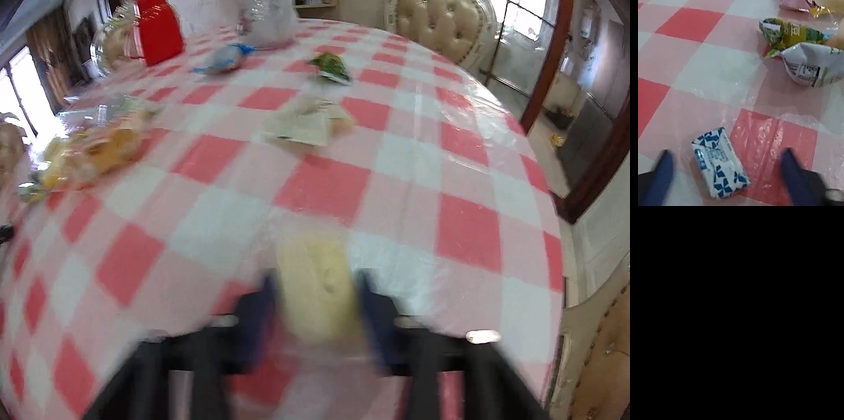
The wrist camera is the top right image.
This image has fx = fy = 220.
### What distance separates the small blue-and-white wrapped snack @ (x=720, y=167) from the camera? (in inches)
approximately 4 in

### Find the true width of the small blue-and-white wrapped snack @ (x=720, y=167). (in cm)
approximately 2 cm

